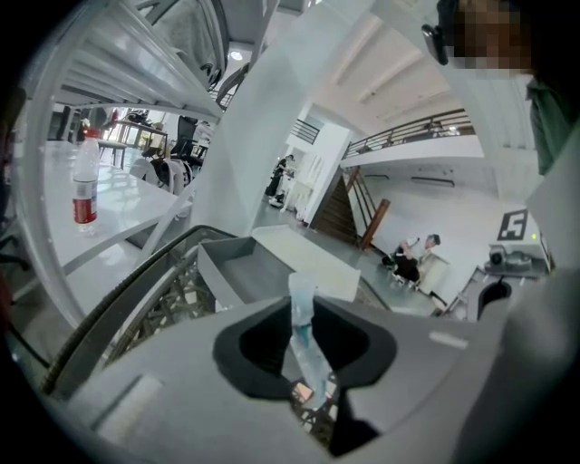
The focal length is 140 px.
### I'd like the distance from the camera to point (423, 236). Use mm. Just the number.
2723

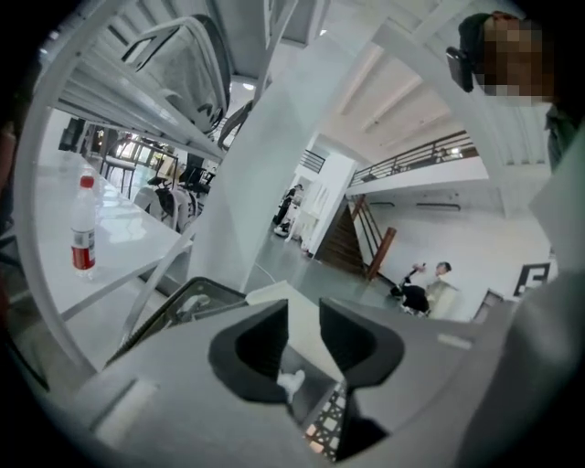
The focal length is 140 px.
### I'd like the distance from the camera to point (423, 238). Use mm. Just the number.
2950

